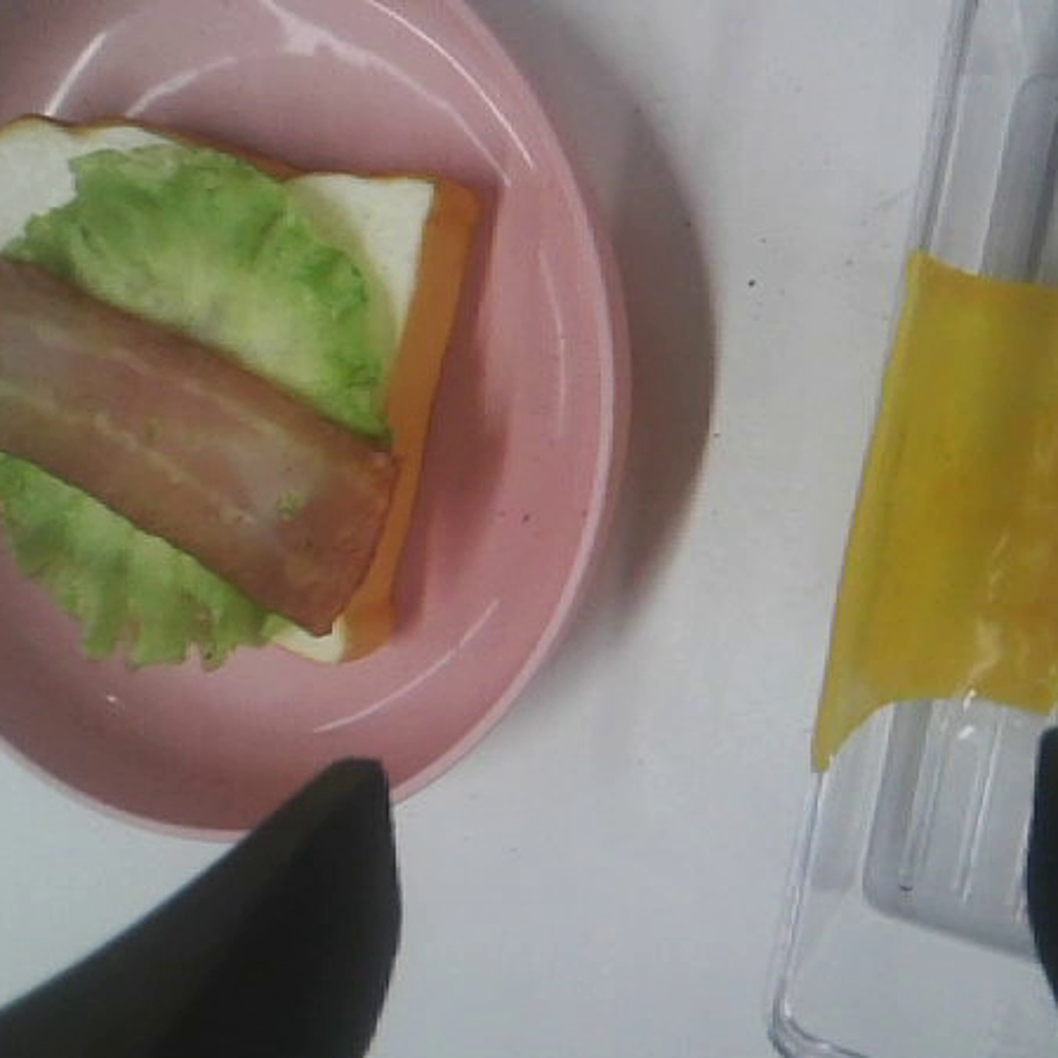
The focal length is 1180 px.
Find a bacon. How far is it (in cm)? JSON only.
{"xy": [142, 418], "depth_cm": 27.0}
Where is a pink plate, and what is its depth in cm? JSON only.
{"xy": [321, 83], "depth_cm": 27.5}
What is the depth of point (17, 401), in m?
0.280
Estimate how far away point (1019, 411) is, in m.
0.228
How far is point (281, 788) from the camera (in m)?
0.280
